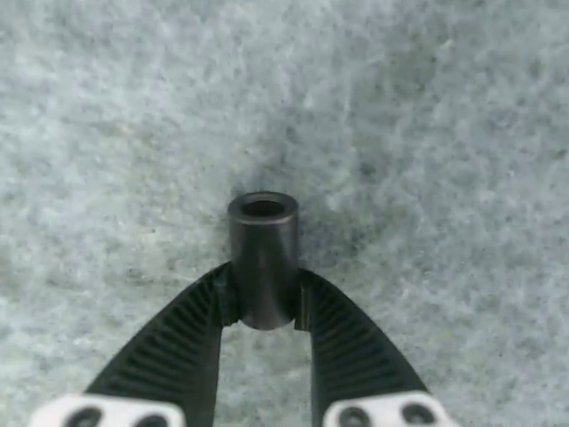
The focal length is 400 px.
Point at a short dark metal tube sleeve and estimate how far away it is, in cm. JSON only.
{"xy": [264, 253], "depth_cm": 10.3}
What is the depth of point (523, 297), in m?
0.128
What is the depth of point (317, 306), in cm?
10.6
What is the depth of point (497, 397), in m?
0.139
